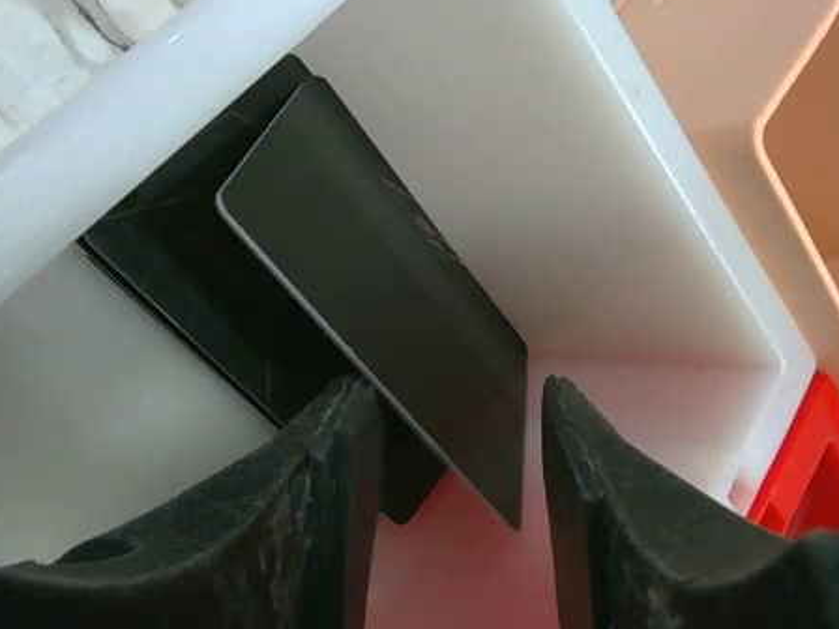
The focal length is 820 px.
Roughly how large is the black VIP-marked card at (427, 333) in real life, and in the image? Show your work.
Real span ≈ 9.1 cm
Edges: (263, 135), (522, 446)
Apparent span = sqrt((522 - 263)^2 + (446 - 135)^2) = 405 px
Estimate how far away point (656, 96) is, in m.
0.132
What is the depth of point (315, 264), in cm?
16.6
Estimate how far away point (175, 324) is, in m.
0.151
